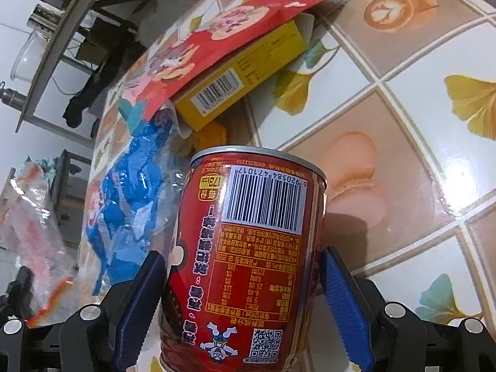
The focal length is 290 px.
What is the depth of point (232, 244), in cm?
9.0
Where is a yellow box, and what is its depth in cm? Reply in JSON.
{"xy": [212, 92], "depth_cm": 21.4}
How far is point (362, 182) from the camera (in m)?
0.16
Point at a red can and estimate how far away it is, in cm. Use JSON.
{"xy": [246, 242], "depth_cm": 9.0}
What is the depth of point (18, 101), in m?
1.03
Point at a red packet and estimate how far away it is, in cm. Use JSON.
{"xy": [176, 64], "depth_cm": 23.2}
